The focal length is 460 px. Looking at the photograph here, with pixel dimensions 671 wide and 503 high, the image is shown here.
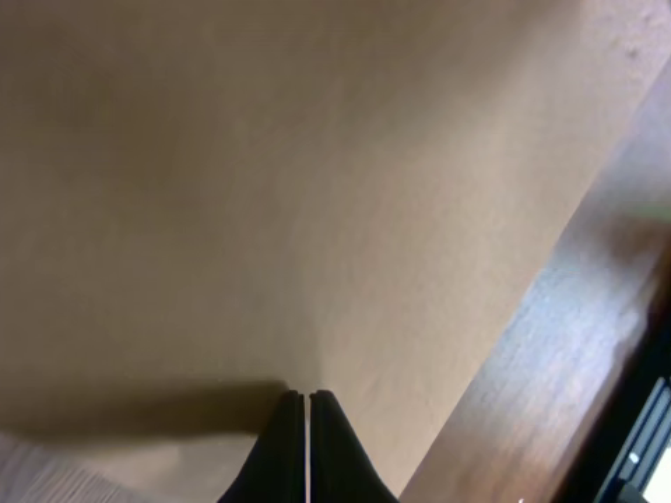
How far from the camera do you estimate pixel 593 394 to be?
0.346 metres

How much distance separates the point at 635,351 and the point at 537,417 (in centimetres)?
11.6

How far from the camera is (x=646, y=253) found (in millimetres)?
356

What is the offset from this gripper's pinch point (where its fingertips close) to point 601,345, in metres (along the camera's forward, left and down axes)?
(0.247, -0.202, 0.036)

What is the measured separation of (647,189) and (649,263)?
58 millimetres

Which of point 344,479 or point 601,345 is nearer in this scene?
point 344,479

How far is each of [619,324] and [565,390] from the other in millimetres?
71

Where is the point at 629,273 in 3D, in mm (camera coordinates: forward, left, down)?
(347, -219, 16)

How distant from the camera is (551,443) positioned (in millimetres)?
328

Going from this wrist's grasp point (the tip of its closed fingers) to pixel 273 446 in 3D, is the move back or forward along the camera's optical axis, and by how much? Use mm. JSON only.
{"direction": "back", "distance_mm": 26}

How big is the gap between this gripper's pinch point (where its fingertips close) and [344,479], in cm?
3.6

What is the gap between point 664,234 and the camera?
36.6 centimetres

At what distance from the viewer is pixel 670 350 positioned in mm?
361

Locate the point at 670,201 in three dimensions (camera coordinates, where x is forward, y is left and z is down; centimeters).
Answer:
(36.3, -26.0, -3.9)

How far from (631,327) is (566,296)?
8.9cm

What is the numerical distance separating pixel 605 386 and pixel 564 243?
0.130 meters

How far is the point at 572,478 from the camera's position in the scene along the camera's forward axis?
345mm

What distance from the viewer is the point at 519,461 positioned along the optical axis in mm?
311

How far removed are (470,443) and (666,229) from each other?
23.5 centimetres

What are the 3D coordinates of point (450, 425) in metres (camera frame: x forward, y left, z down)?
(0.273, -0.068, 0.104)

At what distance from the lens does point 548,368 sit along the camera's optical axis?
1.028ft

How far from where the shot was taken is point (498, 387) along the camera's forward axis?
0.953ft
